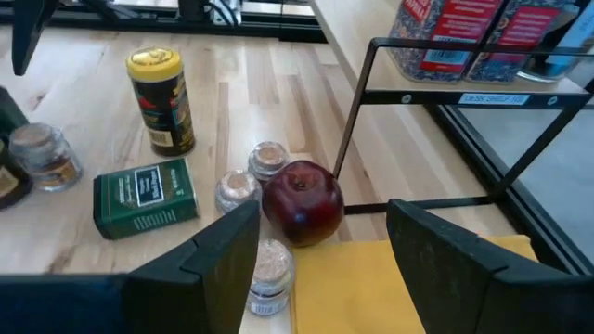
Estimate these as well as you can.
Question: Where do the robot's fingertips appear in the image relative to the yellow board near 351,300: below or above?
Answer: Above.

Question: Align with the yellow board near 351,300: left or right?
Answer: Right.

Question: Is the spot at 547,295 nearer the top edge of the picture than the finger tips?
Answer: No.

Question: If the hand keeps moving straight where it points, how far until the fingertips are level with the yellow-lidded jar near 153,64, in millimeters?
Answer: Approximately 186 millimeters.

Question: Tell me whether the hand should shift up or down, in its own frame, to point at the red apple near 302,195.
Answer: Down.

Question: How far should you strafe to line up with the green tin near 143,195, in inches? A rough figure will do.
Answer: Left 6 inches.

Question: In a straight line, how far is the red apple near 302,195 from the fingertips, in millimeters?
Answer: Approximately 125 millimeters.

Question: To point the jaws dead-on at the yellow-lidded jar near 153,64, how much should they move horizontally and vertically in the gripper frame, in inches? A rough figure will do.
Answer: Left 5 inches and up 2 inches.

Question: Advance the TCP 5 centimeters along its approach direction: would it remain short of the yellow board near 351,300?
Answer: Yes.

